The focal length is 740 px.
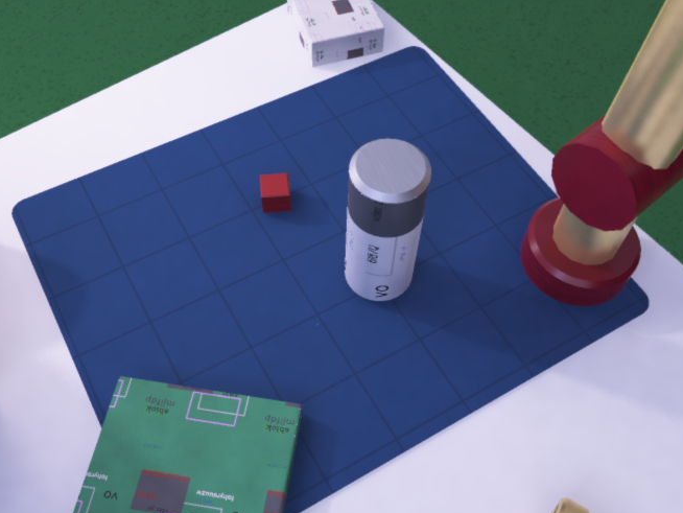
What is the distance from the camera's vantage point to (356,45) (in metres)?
0.71

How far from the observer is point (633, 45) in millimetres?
2026

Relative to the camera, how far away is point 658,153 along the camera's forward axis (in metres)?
0.45

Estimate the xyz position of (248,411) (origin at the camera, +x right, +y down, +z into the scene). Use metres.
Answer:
(-0.064, 0.105, 0.506)

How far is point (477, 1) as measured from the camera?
211.2 centimetres

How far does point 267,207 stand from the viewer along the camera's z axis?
2.002ft

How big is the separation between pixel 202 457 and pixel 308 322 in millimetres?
130

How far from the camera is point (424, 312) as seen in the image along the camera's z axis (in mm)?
569

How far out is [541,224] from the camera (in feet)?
1.88

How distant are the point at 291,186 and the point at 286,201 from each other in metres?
0.03

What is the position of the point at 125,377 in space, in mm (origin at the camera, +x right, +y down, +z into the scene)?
(-150, 84, 517)

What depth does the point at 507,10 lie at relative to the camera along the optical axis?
2092 millimetres

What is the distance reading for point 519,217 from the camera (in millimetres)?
620

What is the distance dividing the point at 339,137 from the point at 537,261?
0.697 feet

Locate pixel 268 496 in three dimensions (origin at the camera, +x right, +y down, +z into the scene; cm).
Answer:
(-4.7, 15.4, 47.5)
